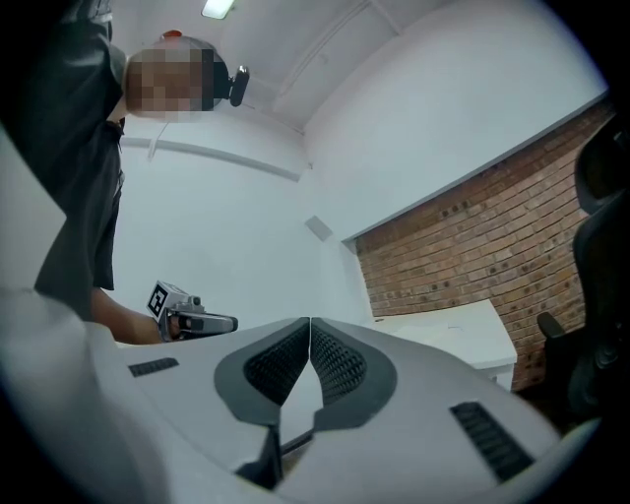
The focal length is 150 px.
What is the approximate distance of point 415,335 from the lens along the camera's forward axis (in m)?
0.543

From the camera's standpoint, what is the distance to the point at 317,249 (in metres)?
1.271

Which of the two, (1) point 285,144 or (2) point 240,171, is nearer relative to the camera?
(2) point 240,171

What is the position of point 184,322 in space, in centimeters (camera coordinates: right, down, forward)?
(-20.7, 12.2, 18.2)

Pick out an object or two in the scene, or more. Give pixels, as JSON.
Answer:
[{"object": "table", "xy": [463, 334]}]

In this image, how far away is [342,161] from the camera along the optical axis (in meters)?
1.233

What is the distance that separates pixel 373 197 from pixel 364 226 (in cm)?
22.6

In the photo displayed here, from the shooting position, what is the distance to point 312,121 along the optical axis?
1.615 m

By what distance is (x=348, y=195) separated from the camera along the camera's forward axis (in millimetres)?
1171

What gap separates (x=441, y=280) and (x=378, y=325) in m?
0.500

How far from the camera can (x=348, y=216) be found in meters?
1.166

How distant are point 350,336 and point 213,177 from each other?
1252 mm

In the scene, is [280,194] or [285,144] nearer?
[280,194]

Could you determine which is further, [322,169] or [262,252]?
[322,169]

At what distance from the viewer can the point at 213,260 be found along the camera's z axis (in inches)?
29.87

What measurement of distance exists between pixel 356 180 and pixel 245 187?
88.5 centimetres

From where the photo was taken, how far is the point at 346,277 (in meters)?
1.108

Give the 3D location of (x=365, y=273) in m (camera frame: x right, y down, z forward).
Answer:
(0.454, 0.216, 1.197)
